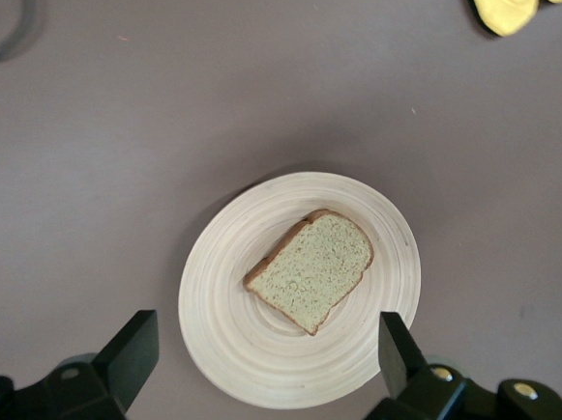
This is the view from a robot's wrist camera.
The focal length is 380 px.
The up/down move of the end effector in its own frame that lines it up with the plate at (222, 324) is 12 centimetres down.
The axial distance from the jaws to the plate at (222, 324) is 28 centimetres.
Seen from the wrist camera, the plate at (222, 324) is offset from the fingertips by 7 centimetres left.
